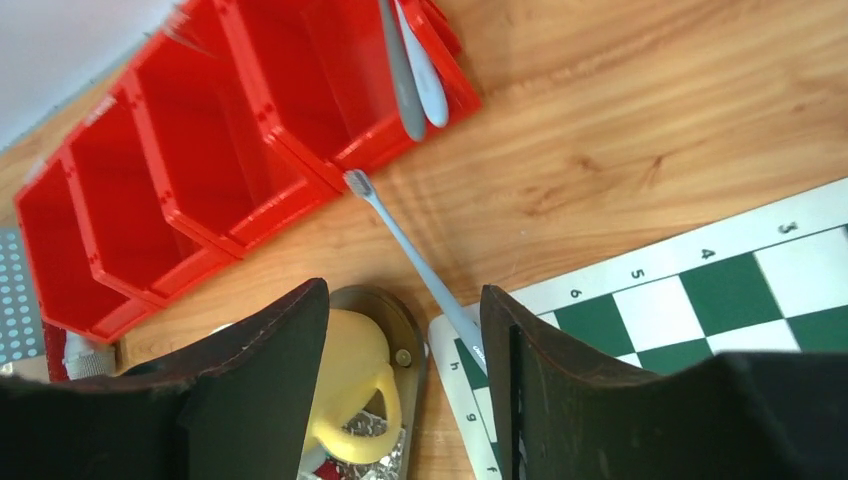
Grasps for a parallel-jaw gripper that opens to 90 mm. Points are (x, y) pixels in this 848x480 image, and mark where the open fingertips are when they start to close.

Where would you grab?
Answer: [[413, 271], [446, 248]]

